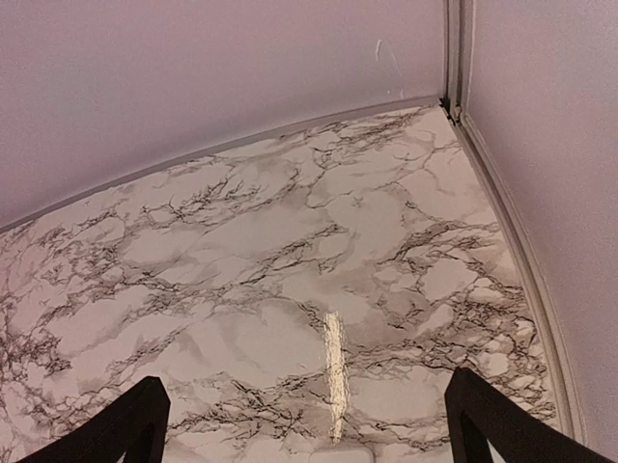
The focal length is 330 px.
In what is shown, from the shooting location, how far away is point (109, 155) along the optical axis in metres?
0.514

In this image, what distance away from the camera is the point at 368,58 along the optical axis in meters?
0.407

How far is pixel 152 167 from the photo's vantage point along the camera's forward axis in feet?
1.731

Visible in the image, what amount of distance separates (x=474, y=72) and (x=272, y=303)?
0.376 meters

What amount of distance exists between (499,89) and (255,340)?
37.6cm

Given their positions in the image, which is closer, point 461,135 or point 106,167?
point 461,135

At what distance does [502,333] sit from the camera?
0.261m

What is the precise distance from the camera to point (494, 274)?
292mm

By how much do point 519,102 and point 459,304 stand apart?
8.21 inches

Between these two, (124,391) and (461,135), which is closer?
(124,391)

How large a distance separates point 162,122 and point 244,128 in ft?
0.432

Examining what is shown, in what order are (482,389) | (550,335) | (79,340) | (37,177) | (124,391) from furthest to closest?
1. (37,177)
2. (79,340)
3. (124,391)
4. (550,335)
5. (482,389)

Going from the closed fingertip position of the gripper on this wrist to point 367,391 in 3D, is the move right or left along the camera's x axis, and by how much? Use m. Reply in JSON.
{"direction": "right", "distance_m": 0.056}

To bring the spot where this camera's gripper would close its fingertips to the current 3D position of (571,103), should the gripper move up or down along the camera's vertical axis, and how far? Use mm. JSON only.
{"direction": "up", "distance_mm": 148}

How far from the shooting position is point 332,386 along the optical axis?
279 millimetres

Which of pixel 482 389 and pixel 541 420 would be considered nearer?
pixel 482 389

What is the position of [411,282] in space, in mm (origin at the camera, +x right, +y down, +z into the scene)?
(108, 52, 313)

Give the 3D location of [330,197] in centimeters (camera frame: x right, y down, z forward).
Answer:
(3.5, -3.8, 39.3)

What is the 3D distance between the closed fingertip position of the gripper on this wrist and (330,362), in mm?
213

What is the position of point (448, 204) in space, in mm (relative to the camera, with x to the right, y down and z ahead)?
(164, -28, 348)

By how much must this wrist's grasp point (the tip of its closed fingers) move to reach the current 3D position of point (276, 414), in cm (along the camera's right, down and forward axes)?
(-2.5, 12.1, 18.3)

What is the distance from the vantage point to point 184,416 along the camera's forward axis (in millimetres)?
292

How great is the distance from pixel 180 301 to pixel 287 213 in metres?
0.166

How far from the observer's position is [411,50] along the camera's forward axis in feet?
1.297

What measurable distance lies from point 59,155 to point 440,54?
66.2 centimetres

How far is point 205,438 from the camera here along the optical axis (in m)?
0.276

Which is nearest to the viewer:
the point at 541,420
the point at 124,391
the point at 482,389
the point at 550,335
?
the point at 482,389
